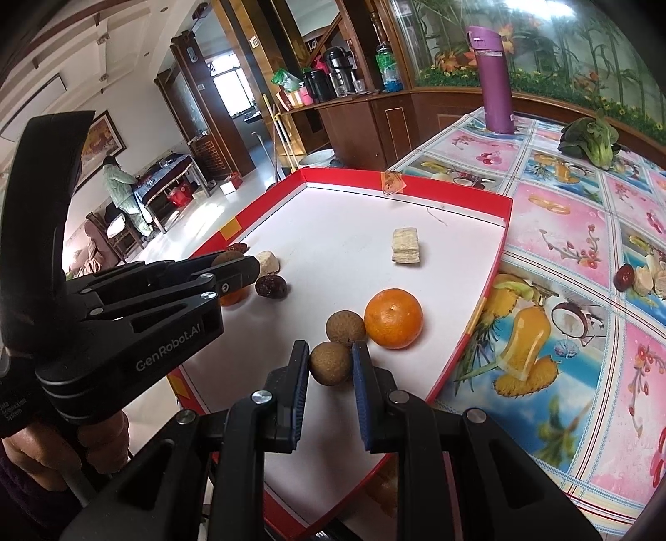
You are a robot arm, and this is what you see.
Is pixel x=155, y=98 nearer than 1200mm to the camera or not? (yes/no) no
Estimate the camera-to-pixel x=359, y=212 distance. 249mm
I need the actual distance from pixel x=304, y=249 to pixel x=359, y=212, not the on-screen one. 68mm
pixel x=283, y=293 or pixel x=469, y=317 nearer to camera pixel x=469, y=317
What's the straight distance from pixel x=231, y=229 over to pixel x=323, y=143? 2019mm
